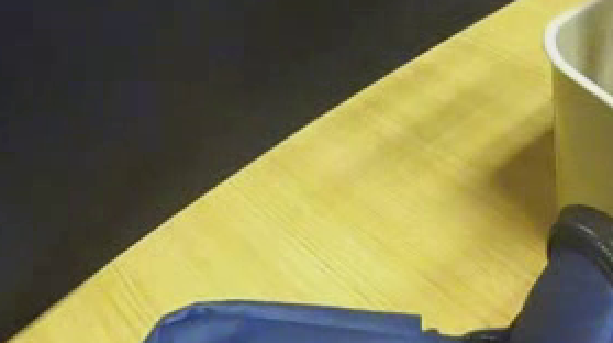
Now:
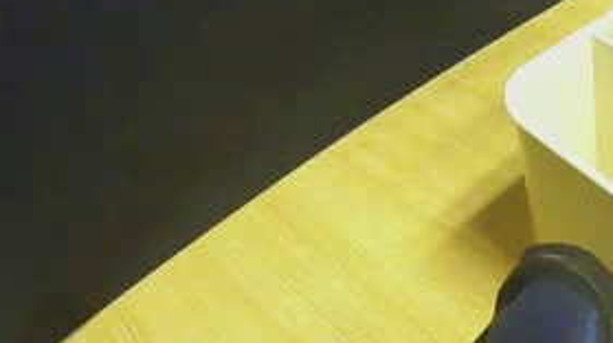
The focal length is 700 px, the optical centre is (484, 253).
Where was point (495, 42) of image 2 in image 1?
[508, 7]
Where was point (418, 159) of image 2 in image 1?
[430, 119]
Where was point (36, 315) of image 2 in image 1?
[34, 274]
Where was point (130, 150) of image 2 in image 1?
[143, 99]
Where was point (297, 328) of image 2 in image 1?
[310, 288]
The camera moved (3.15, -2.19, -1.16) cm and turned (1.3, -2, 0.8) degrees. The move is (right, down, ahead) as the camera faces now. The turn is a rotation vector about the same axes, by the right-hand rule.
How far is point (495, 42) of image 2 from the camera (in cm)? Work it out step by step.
In image 1: (508, 7)
Lens distortion: too large to triangulate
Depth by eye ≈ 68.8 cm
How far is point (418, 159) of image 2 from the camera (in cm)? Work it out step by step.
In image 1: (430, 119)
Lens distortion: too large to triangulate
Depth by eye ≈ 59.8 cm
